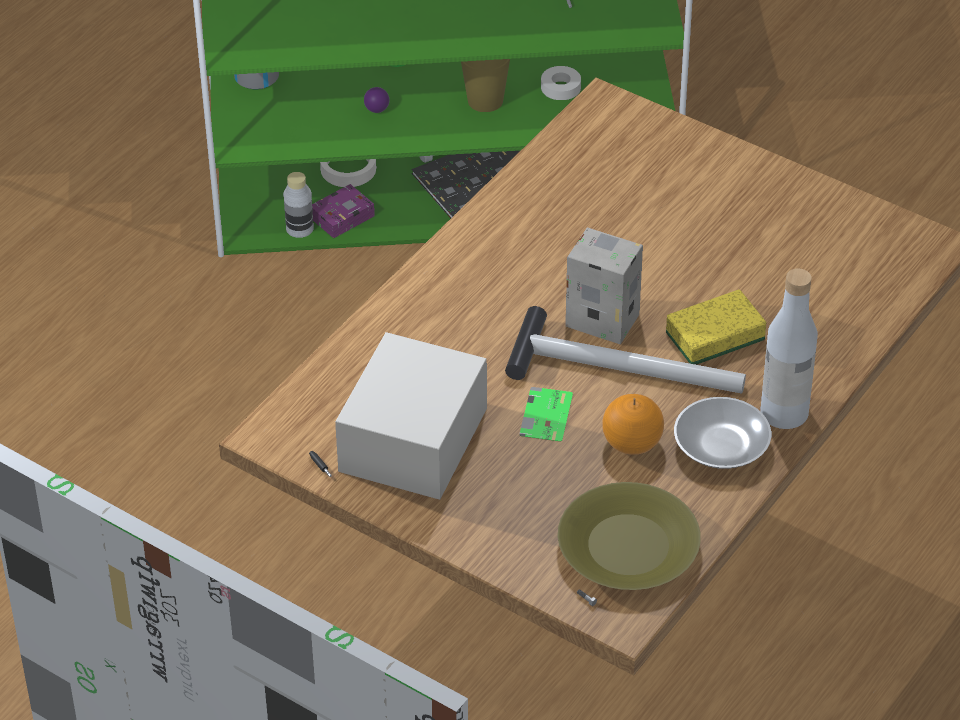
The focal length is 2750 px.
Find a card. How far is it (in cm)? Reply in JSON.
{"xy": [546, 414], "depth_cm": 343.1}
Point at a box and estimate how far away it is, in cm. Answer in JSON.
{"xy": [603, 285], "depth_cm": 345.9}
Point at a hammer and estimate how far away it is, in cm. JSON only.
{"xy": [609, 358], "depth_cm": 347.0}
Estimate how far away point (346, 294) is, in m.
4.569
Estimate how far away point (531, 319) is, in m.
3.514
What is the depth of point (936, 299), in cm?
359.5
